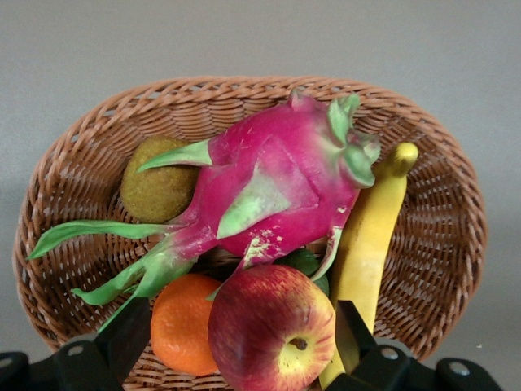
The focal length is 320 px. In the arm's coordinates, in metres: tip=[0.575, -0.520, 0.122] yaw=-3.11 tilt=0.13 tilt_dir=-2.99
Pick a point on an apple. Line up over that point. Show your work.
Apple: pixel (272, 323)
Going straight down, the gripper lands at: (243, 318)
Gap right in the image ≈ 0.014 m
Gap up in the image ≈ 0.000 m
Image right, in the arm's axes = (cos(yaw), sin(yaw)) = (cos(-3.11), sin(-3.11)) = (-1.000, -0.032)
Image up, in the arm's axes = (-sin(yaw), cos(yaw)) = (0.032, -1.000)
Move = gap right × image right + gap up × image up = 0.014 × (-1.000, -0.032) + 0.000 × (0.032, -1.000) = (-0.014, 0.000) m
Target = tip + move = (0.575, -0.520) + (-0.014, 0.000) = (0.561, -0.520) m
Length of the move = √((-0.014)² + 0.000²) = 0.014 m
Lined up before the move (within 0.02 m)? 0.014 < 0.02, so yes
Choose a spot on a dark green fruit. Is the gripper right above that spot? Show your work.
Dark green fruit: pixel (156, 195)
Going straight down, the gripper lands at: (243, 318)
Gap right in the image ≈ -0.053 m
Gap up in the image ≈ 0.063 m
Image right, in the arm's axes = (cos(yaw), sin(yaw)) = (cos(-3.11), sin(-3.11)) = (-1.000, -0.032)
Image up, in the arm's axes = (-sin(yaw), cos(yaw)) = (0.032, -1.000)
Move = gap right × image right + gap up × image up = -0.053 × (-1.000, -0.032) + 0.063 × (0.032, -1.000) = (0.055, -0.061) m
Target = tip + move = (0.575, -0.520) + (0.055, -0.061) = (0.630, -0.581) m
Length of the move = √(0.055² + (-0.061)²) = 0.082 m
Lined up (within 0.02 m)? 0.082 ≥ 0.02, so no
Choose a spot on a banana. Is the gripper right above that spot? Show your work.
Banana: pixel (356, 270)
Going straight down, the gripper lands at: (243, 318)
Gap right in the image ≈ 0.093 m
Gap up in the image ≈ -0.001 m
Image right, in the arm's axes = (cos(yaw), sin(yaw)) = (cos(-3.11), sin(-3.11)) = (-1.000, -0.032)
Image up, in the arm's axes = (-sin(yaw), cos(yaw)) = (0.032, -1.000)
Move = gap right × image right + gap up × image up = 0.093 × (-1.000, -0.032) + (-0.001) × (0.032, -1.000) = (-0.093, -0.002) m
Target = tip + move = (0.575, -0.520) + (-0.093, -0.002) = (0.482, -0.522) m
Length of the move = √((-0.093)² + (-0.002)²) = 0.093 m
Lined up (within 0.02 m)? 0.093 ≥ 0.02, so no
